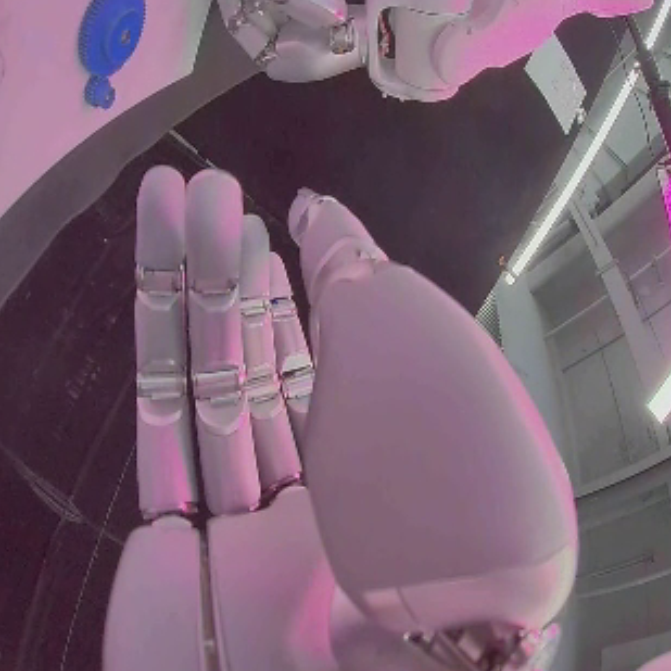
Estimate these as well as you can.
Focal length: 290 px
- Check whether point 522,198 lies at a greater depth than point 535,309. Reply YES or NO.
- NO
- Estimate how far from the lens point 539,57 is. (in centimeters)
- Roughly 68.6 centimetres.
- So how far away from us is point 424,203 in this picture (centimeters)?
- 94.0 centimetres.
- Compared with point 153,74, is point 409,137 farther from the camera? Reply YES or NO.
- YES
